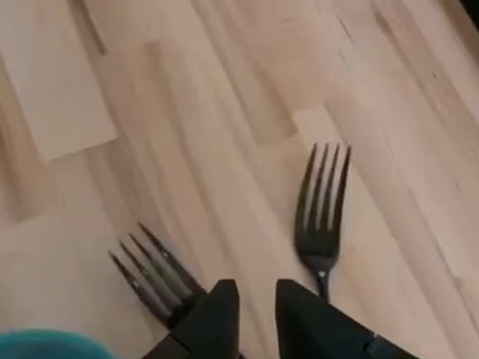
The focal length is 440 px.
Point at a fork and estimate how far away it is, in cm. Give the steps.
Location: (320, 209)
Endpoints: (312, 274), (327, 145)
Apparent size = √((327 - 312)² + (274 - 145)²) = 130 px
Physical size ≈ 7.5 cm
Distance = focal length · physical size / apparent size = 440 · 7.5 / 130 = 25.4 cm
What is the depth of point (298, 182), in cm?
24.8
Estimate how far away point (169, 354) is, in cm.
6.7
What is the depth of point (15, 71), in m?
0.237
